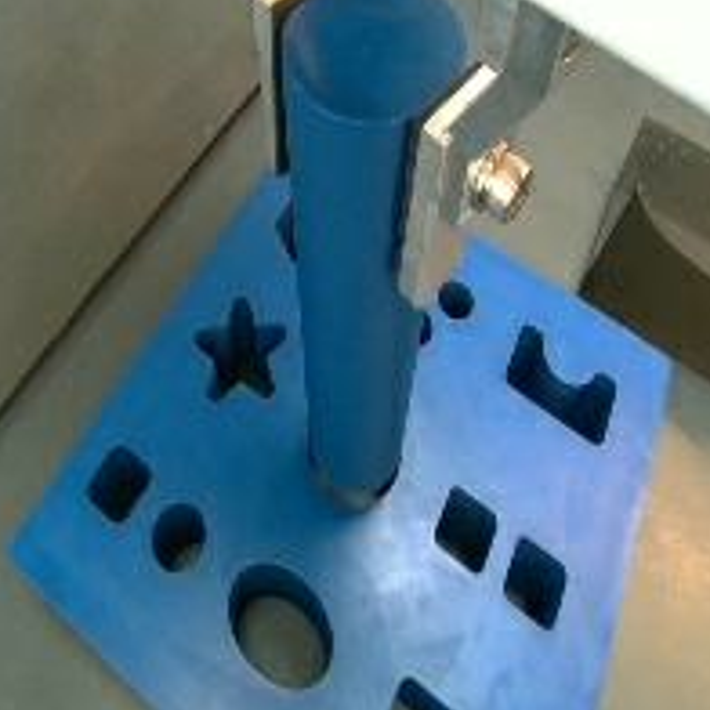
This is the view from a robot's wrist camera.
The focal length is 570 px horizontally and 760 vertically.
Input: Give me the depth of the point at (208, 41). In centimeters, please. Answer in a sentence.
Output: From where the picture was taken, the point at (208, 41) is about 37.6 cm away.
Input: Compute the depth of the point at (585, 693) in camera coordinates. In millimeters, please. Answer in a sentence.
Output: Relative to the camera, the point at (585, 693) sits at a depth of 233 mm.
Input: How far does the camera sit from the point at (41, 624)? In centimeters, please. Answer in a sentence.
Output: From the viewpoint of this photo, the point at (41, 624) is 26.5 cm away.
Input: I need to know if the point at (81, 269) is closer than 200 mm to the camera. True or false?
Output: False.
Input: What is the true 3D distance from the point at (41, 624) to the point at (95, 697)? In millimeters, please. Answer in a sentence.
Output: The Euclidean distance from the point at (41, 624) to the point at (95, 697) measures 38 mm.
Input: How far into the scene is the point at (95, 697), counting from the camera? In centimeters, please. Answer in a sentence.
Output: Seen from the camera, the point at (95, 697) lies at a depth of 25.7 cm.
